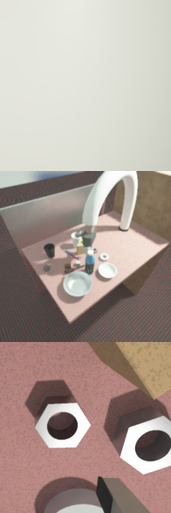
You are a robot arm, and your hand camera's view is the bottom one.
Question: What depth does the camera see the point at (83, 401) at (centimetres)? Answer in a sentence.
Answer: From the lens, the point at (83, 401) is about 19.2 cm away.

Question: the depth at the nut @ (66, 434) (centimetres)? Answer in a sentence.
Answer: Looking through the camera, the nut @ (66, 434) is about 19.0 cm away.

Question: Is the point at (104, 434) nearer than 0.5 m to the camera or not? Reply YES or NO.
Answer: YES

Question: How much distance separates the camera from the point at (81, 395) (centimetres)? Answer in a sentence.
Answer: The camera is separated from the point at (81, 395) by 19.0 cm.

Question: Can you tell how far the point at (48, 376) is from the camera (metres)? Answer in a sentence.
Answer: In camera coordinates, the point at (48, 376) has a depth of 0.179 m.

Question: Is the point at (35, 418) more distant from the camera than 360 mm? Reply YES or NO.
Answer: NO

